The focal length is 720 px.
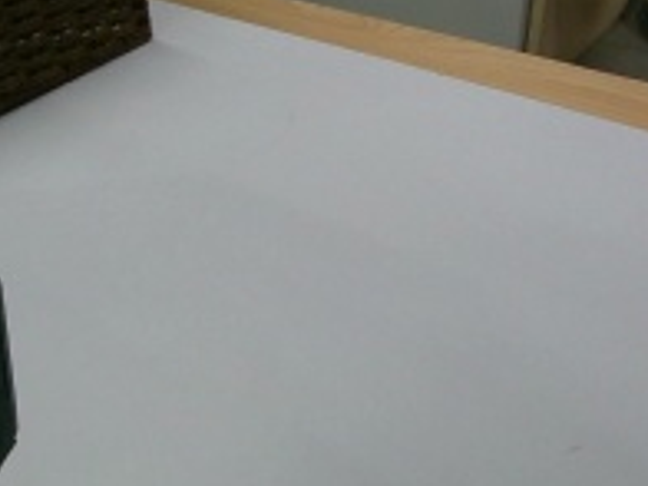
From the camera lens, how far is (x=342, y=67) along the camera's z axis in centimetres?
49.4

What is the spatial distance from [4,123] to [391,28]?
30.8 centimetres

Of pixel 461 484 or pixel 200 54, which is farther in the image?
pixel 200 54

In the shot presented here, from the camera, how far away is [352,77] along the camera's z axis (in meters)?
0.48

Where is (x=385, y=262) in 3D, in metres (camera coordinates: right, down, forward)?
(0.028, 0.009, 0.338)

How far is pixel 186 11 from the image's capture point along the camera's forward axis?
588mm

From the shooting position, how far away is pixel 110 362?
11.66 inches

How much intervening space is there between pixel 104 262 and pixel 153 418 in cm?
10.2

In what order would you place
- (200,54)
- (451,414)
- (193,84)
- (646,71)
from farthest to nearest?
(646,71) → (200,54) → (193,84) → (451,414)

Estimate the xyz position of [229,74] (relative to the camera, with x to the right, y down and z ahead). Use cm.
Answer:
(-6.6, -11.6, 49.5)

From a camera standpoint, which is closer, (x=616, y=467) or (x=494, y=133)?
(x=616, y=467)

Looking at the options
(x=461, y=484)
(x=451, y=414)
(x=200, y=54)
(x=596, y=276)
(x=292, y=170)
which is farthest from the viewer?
(x=200, y=54)

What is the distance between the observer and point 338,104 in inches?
17.87

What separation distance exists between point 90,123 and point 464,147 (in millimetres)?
233

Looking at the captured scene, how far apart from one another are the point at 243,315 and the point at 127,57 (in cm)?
29.3

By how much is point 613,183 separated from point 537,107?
82 millimetres

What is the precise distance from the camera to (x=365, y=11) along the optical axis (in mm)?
1715

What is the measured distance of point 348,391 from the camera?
0.920 ft

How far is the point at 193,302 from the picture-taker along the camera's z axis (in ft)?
1.06

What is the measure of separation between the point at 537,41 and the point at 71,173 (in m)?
1.32

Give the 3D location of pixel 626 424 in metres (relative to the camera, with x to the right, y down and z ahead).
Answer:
(0.108, 0.066, 0.265)

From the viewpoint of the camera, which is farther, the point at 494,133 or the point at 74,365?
the point at 494,133

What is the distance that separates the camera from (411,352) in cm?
29.5
